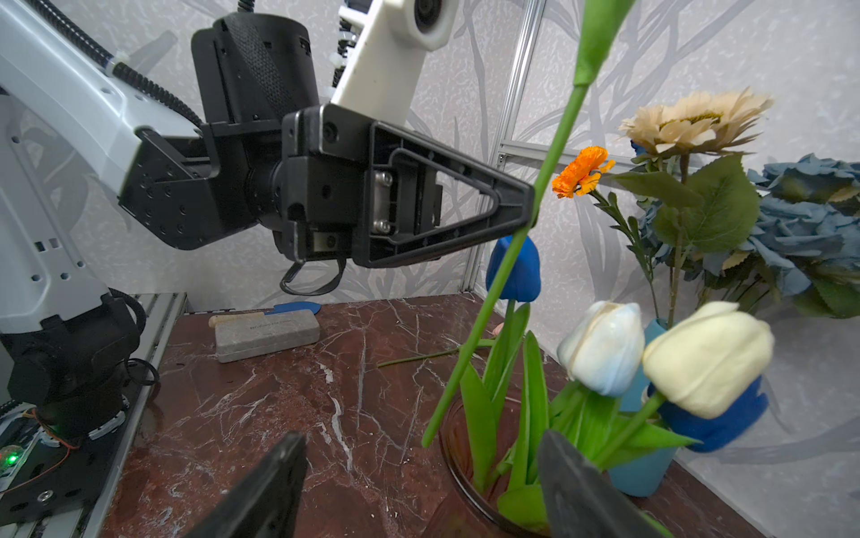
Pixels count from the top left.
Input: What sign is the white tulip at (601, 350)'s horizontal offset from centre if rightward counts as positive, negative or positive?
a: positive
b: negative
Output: a: positive
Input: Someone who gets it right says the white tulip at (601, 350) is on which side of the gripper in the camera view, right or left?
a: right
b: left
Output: a: right
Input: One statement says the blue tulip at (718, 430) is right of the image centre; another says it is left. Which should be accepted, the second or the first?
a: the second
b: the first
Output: b: the first
